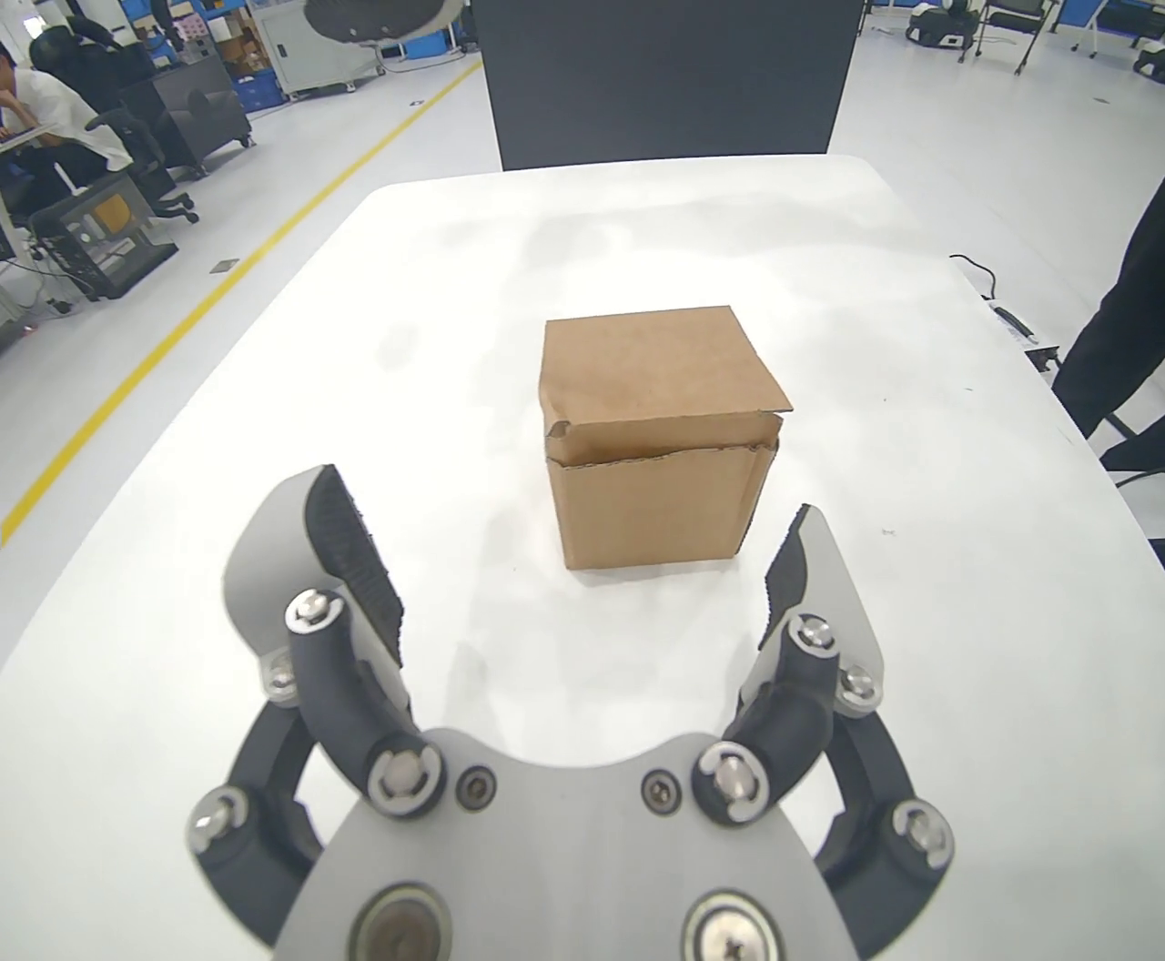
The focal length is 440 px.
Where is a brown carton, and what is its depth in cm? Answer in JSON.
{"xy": [661, 411], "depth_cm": 13.9}
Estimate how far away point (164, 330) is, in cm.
173.6
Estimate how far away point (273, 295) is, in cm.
180.4
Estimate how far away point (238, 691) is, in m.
0.194
